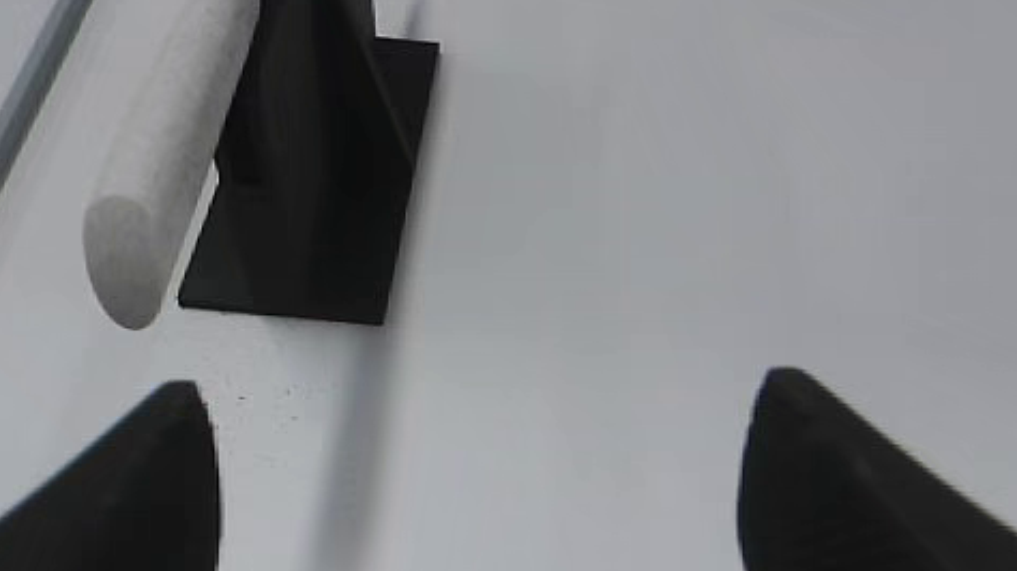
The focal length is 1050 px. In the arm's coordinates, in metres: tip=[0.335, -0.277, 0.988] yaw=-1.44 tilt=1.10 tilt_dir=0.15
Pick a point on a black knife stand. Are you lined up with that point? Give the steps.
Black knife stand: pixel (310, 149)
Going straight down, the gripper lands: below the picture
Offset right in the picture ≈ -0.063 m
Offset up in the picture ≈ 0.203 m
Picture right, in the arm's axes = (cos(yaw), sin(yaw)) = (cos(-1.44), sin(-1.44)) = (0.130, -0.991)
Picture up, in the arm's axes = (-sin(yaw), cos(yaw)) = (0.991, 0.130)
Move = offset right × picture right + offset up × picture up = -0.063 × (0.130, -0.991) + 0.203 × (0.991, 0.130) = (0.193, 0.089) m
Goal = tip + move = (0.335, -0.277) + (0.193, 0.089) = (0.528, -0.188) m
Length of the move = √(0.193² + 0.089²) = 0.213 m
Lined up (within 0.02 m)? 0.213 ≥ 0.02, so no
